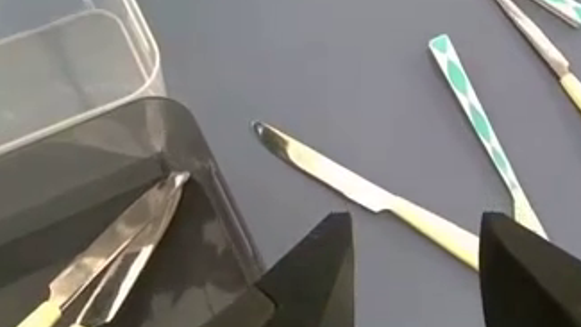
Find the distance between the surface at [537, 127] and the camera.
[A] 0.39m
[B] 0.64m
A
Compute the depth of the surface at [336, 100] in camera coordinates.
[A] 0.74m
[B] 0.40m
B
Figure out whether the surface at [567, 11] or the surface at [152, 247] is nearer the camera.
[A] the surface at [152, 247]
[B] the surface at [567, 11]
A
Does the surface at [63, 252] lie beyond 0.7m of the camera?
[A] No
[B] Yes
A
